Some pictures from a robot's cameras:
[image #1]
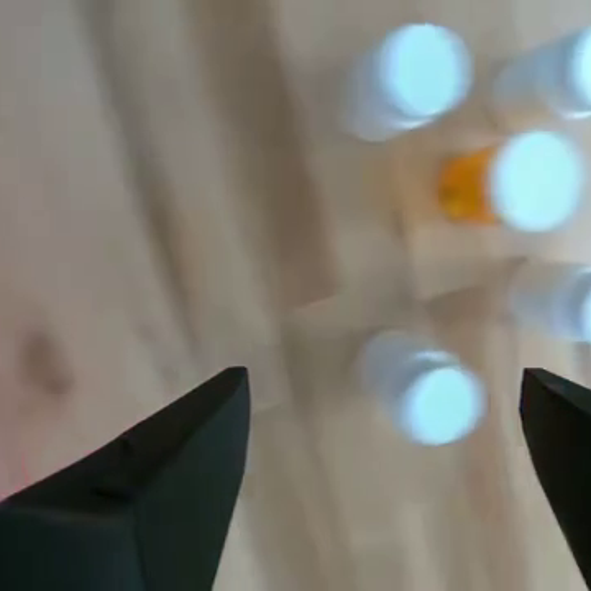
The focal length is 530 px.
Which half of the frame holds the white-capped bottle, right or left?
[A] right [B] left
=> A
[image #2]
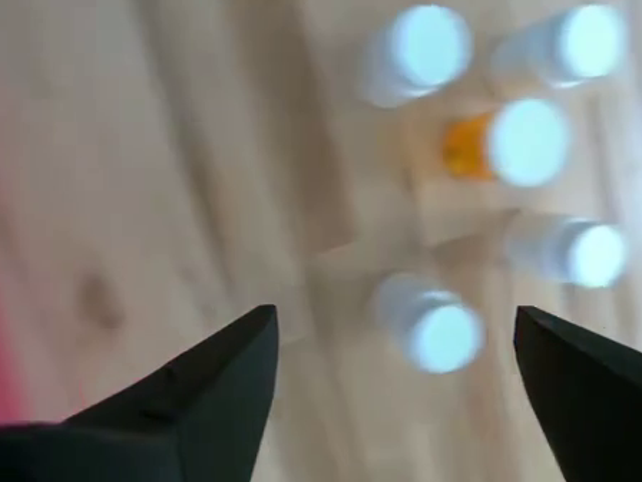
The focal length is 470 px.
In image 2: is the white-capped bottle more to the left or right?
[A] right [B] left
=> A
